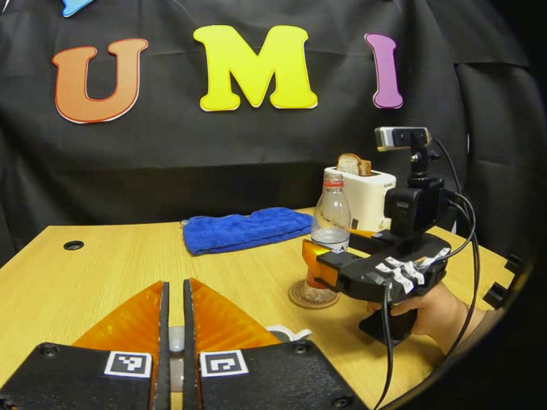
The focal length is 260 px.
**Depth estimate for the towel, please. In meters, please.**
0.599 m

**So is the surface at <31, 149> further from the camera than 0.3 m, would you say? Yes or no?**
yes

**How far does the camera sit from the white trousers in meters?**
not in frame

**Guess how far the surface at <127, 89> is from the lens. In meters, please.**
0.530 m

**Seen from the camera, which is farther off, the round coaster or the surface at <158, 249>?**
the surface at <158, 249>

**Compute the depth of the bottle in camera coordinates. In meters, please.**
0.333 m

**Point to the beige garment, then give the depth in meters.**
no beige garment in this image

